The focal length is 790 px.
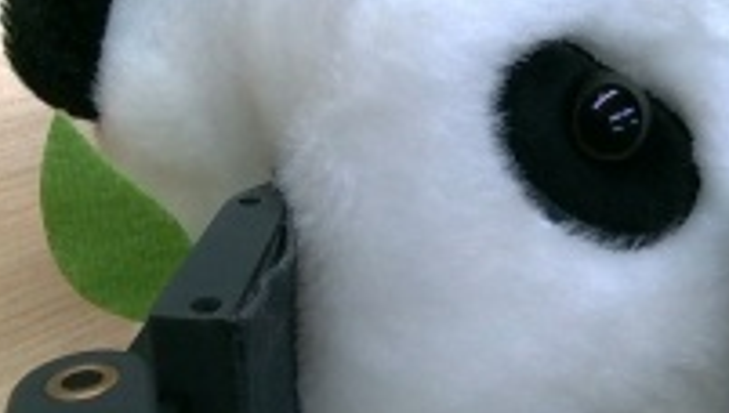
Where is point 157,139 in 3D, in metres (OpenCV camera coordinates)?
(-0.031, -0.010, 0.122)

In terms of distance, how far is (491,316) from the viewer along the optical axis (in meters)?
0.090

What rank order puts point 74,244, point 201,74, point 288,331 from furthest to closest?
point 74,244, point 201,74, point 288,331

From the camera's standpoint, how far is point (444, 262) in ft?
0.299

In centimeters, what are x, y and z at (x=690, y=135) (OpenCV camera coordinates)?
(4.0, -0.9, 9.3)

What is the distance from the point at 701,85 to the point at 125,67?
0.081 m

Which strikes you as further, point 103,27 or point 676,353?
point 103,27

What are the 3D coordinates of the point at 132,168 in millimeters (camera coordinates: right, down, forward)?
(-36, -6, 128)

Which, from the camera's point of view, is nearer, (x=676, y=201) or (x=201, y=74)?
(x=676, y=201)

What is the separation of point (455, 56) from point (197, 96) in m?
0.044

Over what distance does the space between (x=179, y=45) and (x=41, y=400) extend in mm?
65

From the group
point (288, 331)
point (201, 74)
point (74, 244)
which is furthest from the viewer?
point (74, 244)

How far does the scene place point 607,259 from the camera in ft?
0.295

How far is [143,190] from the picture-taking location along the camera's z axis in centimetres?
13.5

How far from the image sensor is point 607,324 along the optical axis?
0.293 feet

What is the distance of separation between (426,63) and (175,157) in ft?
0.159

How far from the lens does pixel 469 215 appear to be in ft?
0.296

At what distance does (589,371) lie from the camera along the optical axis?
0.089 m

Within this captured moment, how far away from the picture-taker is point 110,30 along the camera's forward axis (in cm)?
12.4

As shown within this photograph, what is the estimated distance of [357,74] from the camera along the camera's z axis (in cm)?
9.4

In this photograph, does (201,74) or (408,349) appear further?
(201,74)

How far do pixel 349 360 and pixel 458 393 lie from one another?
0.044 feet
